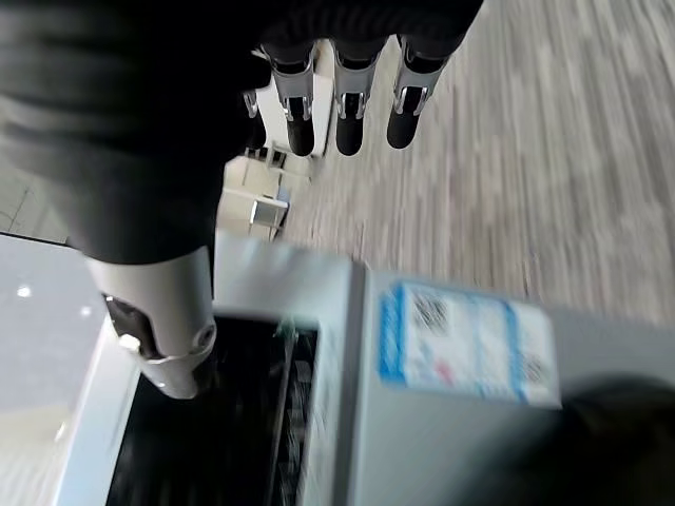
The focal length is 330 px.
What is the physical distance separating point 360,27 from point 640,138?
3.369 ft

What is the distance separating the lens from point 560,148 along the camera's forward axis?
0.890m

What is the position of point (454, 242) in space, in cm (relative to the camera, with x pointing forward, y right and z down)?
(115.6, 45.9, -9.3)

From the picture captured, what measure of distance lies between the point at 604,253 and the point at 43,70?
3.245 feet

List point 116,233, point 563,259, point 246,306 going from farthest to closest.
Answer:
point 563,259 > point 246,306 > point 116,233

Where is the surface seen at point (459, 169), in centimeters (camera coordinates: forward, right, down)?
(121.4, 50.1, -36.6)

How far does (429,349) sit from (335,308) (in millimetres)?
79

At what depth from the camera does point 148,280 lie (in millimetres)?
67

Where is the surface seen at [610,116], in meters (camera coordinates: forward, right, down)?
(0.809, 0.705, -0.375)

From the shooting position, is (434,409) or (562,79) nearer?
(434,409)

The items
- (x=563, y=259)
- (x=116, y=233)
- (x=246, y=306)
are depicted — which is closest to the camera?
(x=116, y=233)

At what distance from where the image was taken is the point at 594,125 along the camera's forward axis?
832 millimetres

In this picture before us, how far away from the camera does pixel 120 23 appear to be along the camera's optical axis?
0.042 meters

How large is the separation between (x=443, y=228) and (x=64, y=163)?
128.3 centimetres

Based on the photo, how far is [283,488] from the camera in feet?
0.662

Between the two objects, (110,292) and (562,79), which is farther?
(562,79)

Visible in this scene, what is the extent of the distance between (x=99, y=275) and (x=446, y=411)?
0.243 m

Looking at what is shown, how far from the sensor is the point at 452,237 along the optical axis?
3.839ft

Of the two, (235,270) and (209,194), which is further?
(235,270)

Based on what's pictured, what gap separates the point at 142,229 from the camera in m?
0.060

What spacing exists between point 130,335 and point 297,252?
7.21 inches

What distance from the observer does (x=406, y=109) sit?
150mm

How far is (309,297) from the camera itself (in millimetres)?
246
